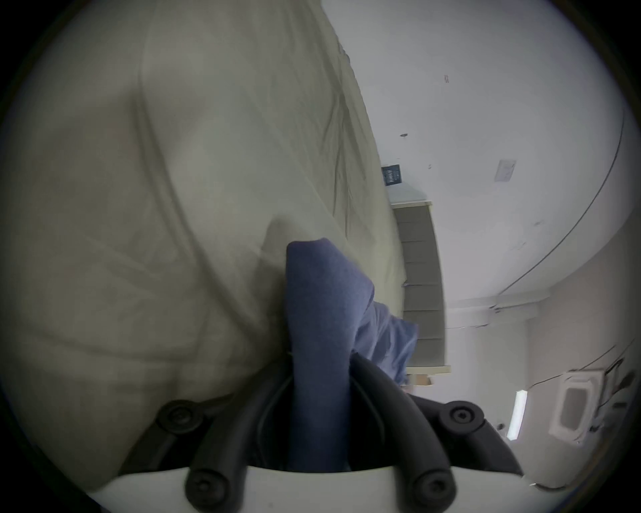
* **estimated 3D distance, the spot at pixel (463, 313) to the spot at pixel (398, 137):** 3236 millimeters
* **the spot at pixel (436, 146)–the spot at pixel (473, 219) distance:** 885 millimeters
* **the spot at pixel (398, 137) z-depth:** 894 millimeters
